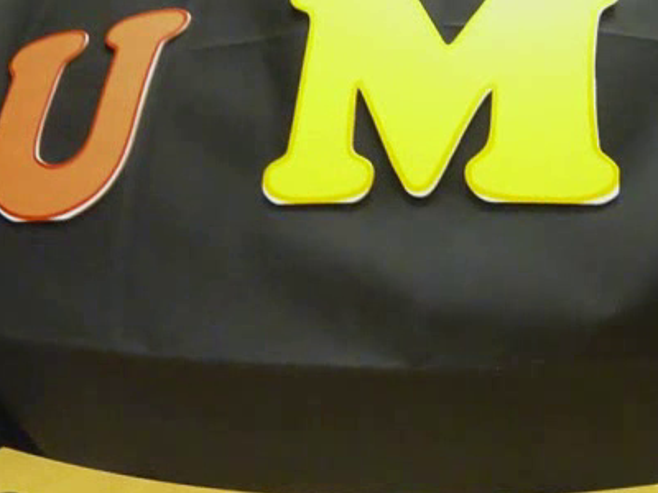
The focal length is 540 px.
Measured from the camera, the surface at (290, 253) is 496 millimetres away.
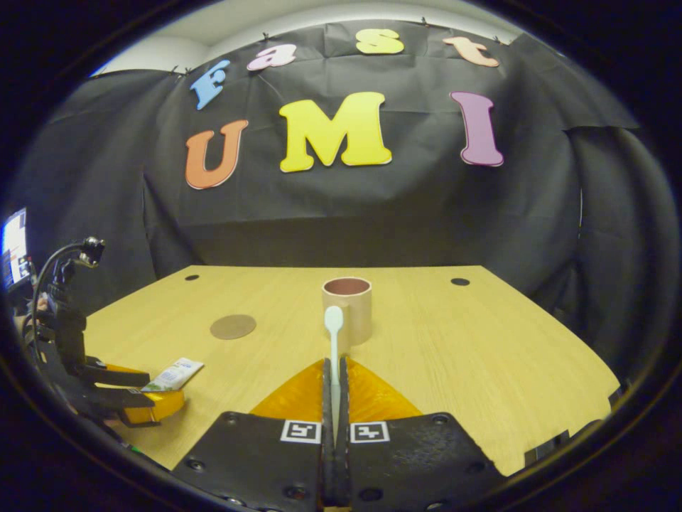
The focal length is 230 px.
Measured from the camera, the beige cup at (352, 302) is 300 millimetres away.
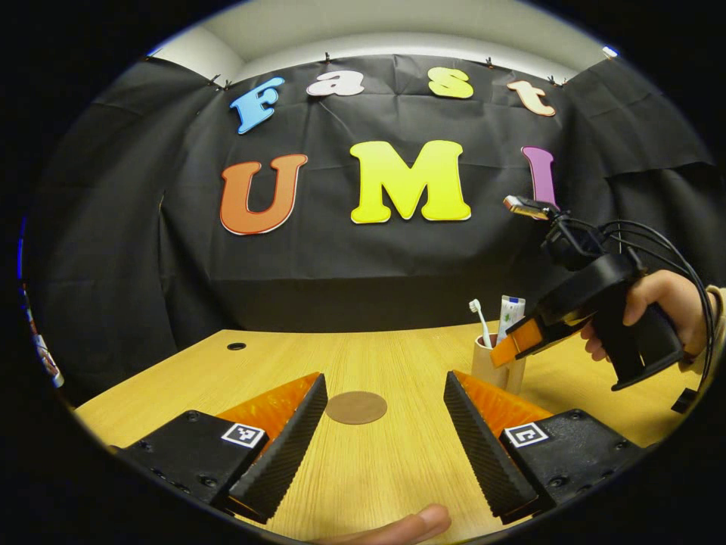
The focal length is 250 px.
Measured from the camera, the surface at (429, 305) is 652 millimetres away.
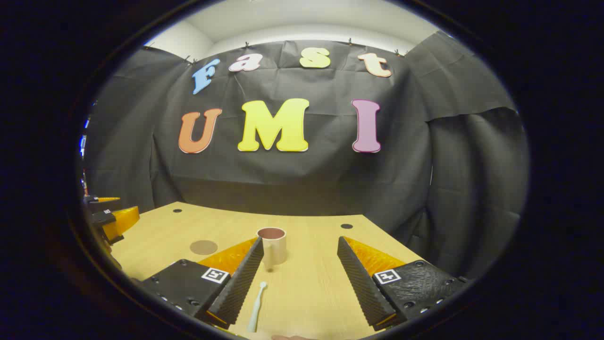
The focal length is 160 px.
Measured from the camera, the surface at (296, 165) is 675 millimetres away.
